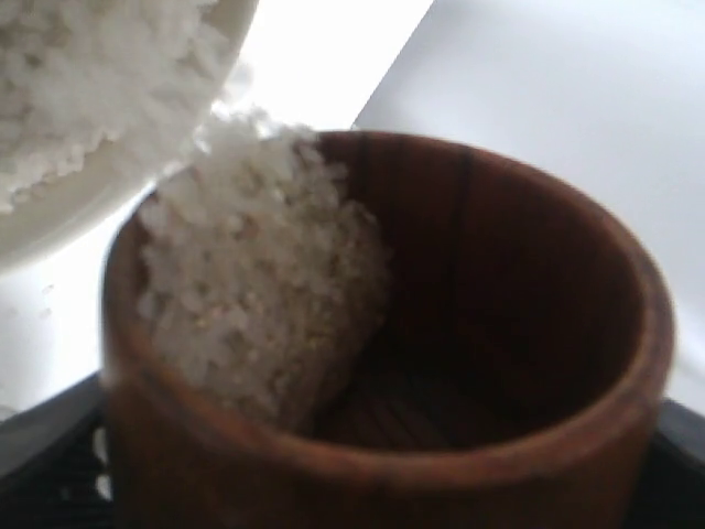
Length of the straight line joining point 692,229 and point 639,28?
(a) 134 millimetres (b) 330 millimetres (c) 210 millimetres
(a)
Length of the straight line joining point 199,20 and point 467,77?
(a) 146 millimetres (b) 558 millimetres (c) 285 millimetres (d) 75 millimetres
(c)
How far apart, point to point, are point 565,125 and point 400,53?
(a) 210 millimetres (b) 70 millimetres (c) 122 millimetres (d) 362 millimetres
(c)
